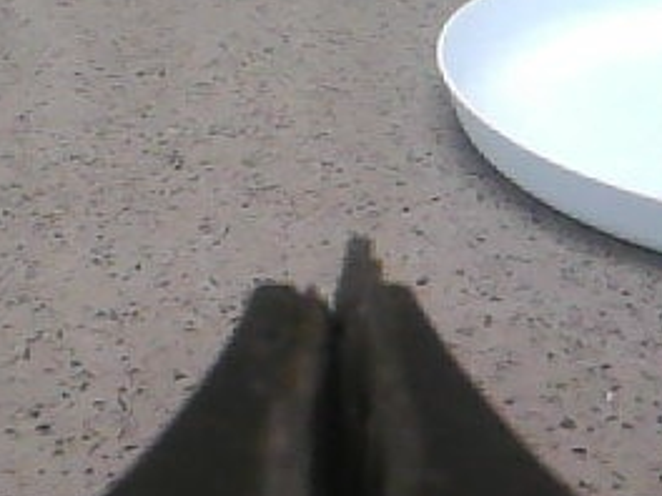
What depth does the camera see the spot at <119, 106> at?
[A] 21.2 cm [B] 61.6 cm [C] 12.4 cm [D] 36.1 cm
[D] 36.1 cm

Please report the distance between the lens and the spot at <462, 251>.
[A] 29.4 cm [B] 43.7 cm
[A] 29.4 cm

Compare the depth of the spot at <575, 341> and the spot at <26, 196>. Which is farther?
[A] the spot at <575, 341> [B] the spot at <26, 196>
[B] the spot at <26, 196>

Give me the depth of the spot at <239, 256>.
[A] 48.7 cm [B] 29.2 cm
[B] 29.2 cm

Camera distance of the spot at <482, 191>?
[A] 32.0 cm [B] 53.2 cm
[A] 32.0 cm

